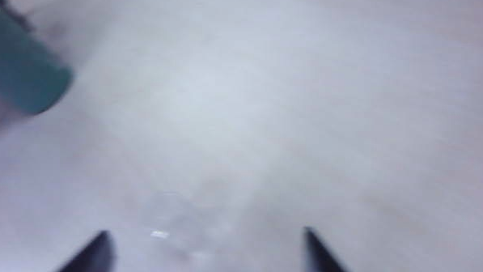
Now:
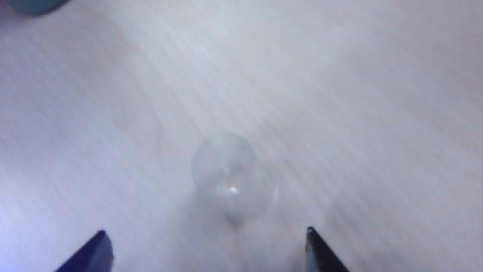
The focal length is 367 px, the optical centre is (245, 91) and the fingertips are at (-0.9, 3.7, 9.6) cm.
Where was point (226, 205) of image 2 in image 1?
[174, 245]
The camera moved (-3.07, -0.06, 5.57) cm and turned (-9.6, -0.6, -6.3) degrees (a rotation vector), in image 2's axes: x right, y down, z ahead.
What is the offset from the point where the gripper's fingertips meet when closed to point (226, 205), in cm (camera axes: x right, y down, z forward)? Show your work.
In image 1: (174, 245)
Lens distortion: small
With the camera's turn undone = (174, 245) rotated by (9.6, 0.6, 6.3) degrees = (169, 169)
Parallax in x = 169 - 226 = -57 px
Pixels from centre = 169 - 245 = -76 px
Depth = (focal length × move right - pixels from centre × move ahead) / parallax = (367 × (-3.07) - (-76) × 5.57) / (-57) = (-1126.69 - (-423.32)) / (-57) = -703.37 / (-57) = 12.3 cm
Right of the camera = (x - centre x) × depth / focal length = (226 - 245) × 12.3 / 367 = -0.6 cm
Down from the camera = (y - centre y) × depth / focal length = (205 - 91) × 12.3 / 367 = 3.8 cm
Offset = (right, down, depth) - fingertips = (-0.6, 3.8, 12.3) - (-0.9, 3.7, 9.6) = (0.3, 0.1, 2.7) cm
Is that point where the fingertips would close? no
